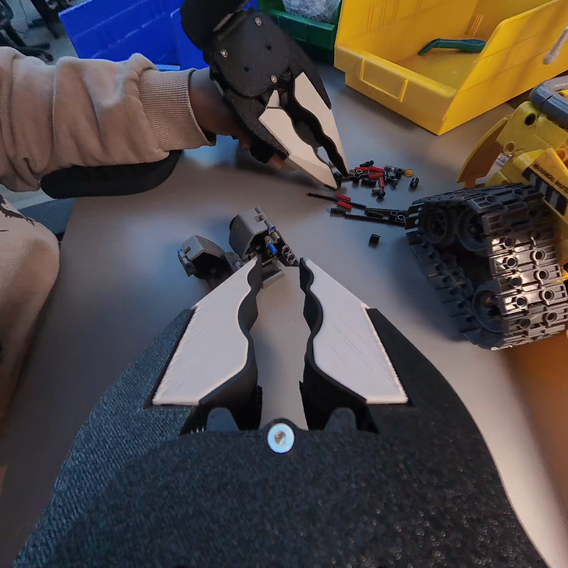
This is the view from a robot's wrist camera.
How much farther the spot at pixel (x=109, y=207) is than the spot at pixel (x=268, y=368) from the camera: 4 in.
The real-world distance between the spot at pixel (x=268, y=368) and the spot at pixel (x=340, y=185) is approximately 8 in.
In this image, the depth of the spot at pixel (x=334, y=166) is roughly 11 in.
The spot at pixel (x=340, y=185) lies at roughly 11 in from the camera.
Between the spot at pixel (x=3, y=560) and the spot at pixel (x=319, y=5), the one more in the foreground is the spot at pixel (x=3, y=560).
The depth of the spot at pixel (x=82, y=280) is 9 in.
